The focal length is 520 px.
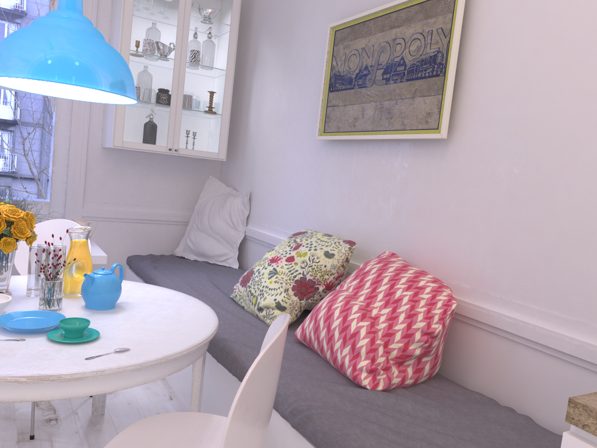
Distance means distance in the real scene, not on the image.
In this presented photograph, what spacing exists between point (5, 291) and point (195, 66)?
225cm

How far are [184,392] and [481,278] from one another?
153cm

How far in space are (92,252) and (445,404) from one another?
2.12 meters

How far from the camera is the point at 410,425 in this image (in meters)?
1.53

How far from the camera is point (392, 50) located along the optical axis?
93.3 inches

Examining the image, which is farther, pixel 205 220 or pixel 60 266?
pixel 205 220

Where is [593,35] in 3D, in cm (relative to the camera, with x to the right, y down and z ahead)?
(93, -59, 163)

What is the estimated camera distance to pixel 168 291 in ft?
7.29

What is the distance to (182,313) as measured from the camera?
192 cm

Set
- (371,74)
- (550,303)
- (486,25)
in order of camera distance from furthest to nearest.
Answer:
(371,74) > (486,25) > (550,303)

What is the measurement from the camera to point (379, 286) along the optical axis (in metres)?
1.98

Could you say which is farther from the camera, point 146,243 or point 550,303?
point 146,243

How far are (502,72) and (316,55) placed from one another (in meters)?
1.39

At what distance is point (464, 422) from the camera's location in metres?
1.61

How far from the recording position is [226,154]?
3.87m

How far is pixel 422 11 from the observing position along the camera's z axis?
7.26 feet

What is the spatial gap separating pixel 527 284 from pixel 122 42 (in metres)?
2.89

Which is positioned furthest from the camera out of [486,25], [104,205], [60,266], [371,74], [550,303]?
[104,205]

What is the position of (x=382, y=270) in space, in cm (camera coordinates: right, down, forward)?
(33, 19, 205)

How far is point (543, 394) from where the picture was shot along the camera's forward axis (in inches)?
67.7

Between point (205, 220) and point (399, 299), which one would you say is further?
point (205, 220)

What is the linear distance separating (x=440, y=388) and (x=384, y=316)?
1.06 ft

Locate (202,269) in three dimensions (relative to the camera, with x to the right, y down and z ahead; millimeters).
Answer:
(-656, 309, 3537)
